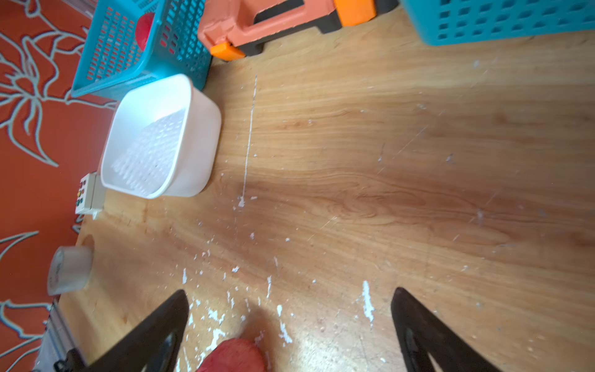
Say the depth of the apple at 231,356.
a: 2.0 centimetres
b: 20.2 centimetres
c: 9.4 centimetres
d: 4.4 centimetres
=> b
Quick one: is the apple at 231,356 leftward of the tool tip?
a: Yes
b: No
=> a
